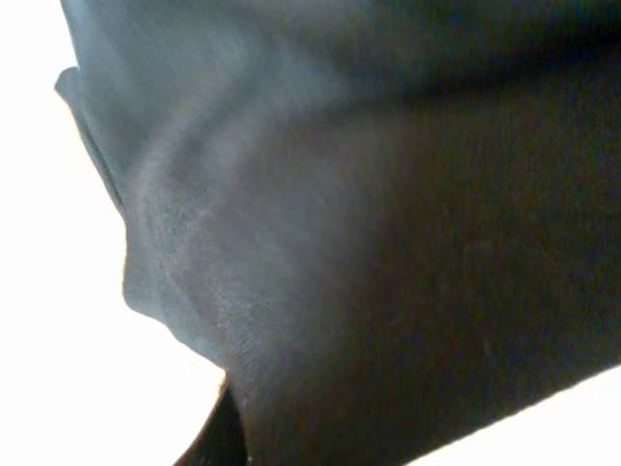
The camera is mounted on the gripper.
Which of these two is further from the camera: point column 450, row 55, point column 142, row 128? point column 142, row 128
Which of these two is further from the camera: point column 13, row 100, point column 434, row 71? point column 13, row 100
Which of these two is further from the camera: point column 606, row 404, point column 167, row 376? point column 167, row 376
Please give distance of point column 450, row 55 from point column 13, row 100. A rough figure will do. ~166 mm
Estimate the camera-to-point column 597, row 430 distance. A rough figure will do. ~125 mm
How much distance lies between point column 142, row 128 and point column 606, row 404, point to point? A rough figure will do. ~160 mm
